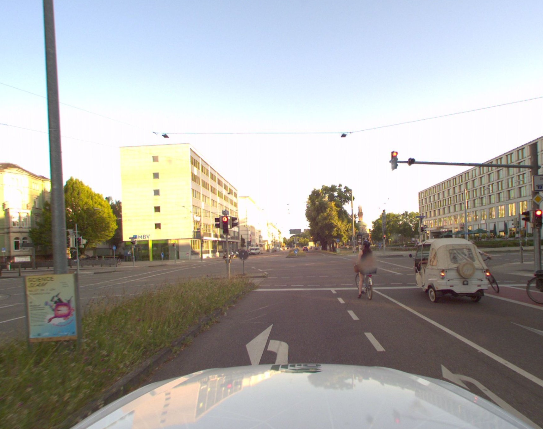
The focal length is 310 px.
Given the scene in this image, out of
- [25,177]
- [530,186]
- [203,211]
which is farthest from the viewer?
[203,211]

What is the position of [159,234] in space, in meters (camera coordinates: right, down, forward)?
(-21.97, 4.13, 62.18)

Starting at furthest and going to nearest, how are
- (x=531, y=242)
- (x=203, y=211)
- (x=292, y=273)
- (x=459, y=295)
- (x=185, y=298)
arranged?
(x=203, y=211) > (x=531, y=242) > (x=292, y=273) > (x=459, y=295) > (x=185, y=298)

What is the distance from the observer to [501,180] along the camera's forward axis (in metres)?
76.9

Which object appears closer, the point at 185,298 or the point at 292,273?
the point at 185,298

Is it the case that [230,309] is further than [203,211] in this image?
No

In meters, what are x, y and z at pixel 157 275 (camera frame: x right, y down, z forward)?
(-8.37, 4.52, 23.01)

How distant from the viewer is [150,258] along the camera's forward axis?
188 feet

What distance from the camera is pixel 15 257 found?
53604 mm

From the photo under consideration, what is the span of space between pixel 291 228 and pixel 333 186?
2526 centimetres

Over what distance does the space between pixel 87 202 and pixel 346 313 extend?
199 ft

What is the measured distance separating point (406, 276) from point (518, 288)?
5.37m

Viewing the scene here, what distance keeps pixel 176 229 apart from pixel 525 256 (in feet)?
182

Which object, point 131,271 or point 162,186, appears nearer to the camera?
point 131,271

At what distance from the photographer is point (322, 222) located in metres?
65.7

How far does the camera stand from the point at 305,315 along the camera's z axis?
6.81 m

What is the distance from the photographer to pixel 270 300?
889cm

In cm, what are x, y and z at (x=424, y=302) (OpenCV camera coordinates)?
(418, 237, 788)

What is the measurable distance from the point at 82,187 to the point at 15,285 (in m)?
42.0

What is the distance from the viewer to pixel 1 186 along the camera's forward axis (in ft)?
181

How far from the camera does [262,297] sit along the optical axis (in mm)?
9505

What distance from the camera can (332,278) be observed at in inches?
595

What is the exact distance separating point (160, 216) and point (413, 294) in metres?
59.1
